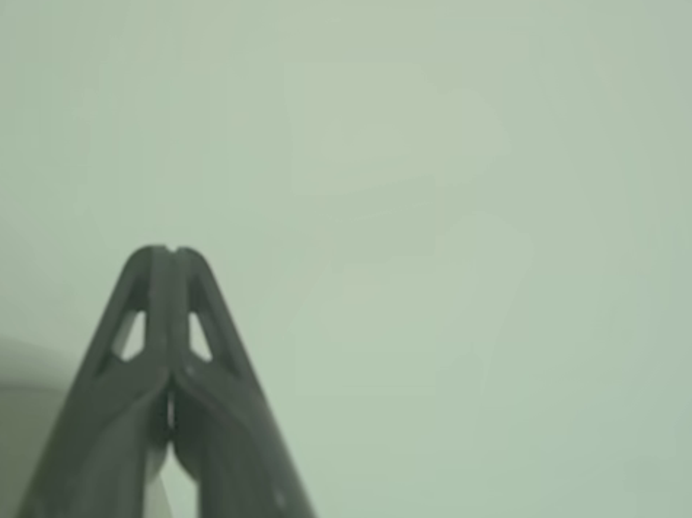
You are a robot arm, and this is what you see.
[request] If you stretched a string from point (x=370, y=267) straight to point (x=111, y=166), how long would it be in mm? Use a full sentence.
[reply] A string stretched from point (x=370, y=267) to point (x=111, y=166) would measure 277 mm.
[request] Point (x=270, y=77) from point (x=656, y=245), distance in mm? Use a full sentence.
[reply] The actual distance between point (x=270, y=77) and point (x=656, y=245) is close to 391 mm.
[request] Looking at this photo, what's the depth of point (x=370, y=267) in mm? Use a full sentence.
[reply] The camera sees point (x=370, y=267) at a depth of 738 mm.
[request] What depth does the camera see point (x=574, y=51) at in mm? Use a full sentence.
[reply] The camera is separated from point (x=574, y=51) by 635 mm.
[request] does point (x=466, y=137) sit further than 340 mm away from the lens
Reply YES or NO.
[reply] YES
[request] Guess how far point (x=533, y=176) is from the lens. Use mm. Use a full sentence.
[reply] In this image, the depth of point (x=533, y=176) is roughly 695 mm.
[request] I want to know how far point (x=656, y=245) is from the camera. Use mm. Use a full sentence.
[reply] From the viewpoint of this photo, point (x=656, y=245) is 739 mm away.
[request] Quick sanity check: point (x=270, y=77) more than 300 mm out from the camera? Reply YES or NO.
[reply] YES
